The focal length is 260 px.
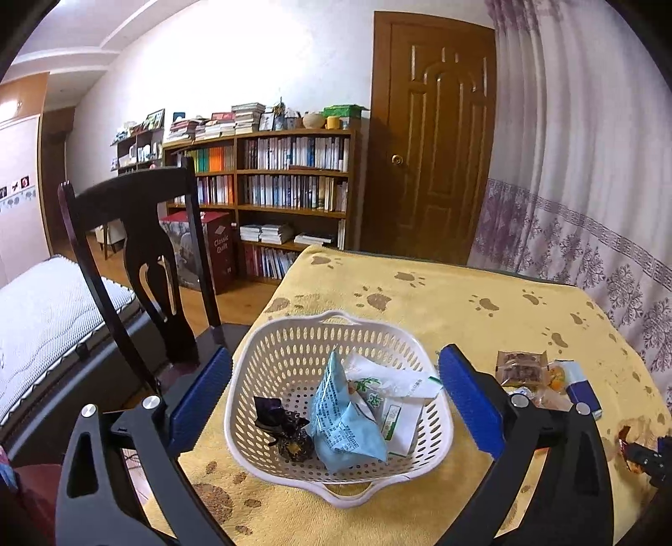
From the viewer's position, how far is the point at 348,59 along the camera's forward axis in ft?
4.272

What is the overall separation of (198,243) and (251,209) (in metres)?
1.136

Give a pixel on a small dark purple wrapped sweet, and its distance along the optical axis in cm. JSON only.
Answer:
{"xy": [285, 432], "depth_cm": 14.8}

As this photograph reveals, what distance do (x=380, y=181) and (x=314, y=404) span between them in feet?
5.433

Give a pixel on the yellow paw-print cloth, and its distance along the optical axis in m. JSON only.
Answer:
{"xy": [462, 302], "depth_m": 0.429}

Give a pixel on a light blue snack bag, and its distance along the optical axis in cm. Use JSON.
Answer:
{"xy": [342, 424], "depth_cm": 16.0}

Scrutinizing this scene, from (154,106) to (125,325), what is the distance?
2.304 m

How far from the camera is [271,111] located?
1433 mm

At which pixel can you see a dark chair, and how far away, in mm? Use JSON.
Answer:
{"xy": [138, 252], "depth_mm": 489}

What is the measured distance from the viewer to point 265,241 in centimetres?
177.4

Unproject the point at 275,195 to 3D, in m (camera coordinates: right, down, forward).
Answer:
(-0.399, -0.546, 1.689)

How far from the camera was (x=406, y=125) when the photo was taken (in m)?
1.424

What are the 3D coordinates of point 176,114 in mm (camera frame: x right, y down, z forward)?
(-1347, -1376, 1597)

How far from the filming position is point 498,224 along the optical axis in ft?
3.990

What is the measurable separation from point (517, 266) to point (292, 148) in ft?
4.949

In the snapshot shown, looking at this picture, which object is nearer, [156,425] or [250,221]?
[156,425]

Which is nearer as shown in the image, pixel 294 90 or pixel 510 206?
pixel 510 206

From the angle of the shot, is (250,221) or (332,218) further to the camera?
(250,221)

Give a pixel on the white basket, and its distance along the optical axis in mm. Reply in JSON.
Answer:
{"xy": [269, 357], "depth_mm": 239}

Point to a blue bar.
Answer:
[581,390]

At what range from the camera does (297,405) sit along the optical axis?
0.234m

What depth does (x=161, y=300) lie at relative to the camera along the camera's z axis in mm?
568

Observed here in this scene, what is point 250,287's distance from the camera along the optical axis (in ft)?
6.106
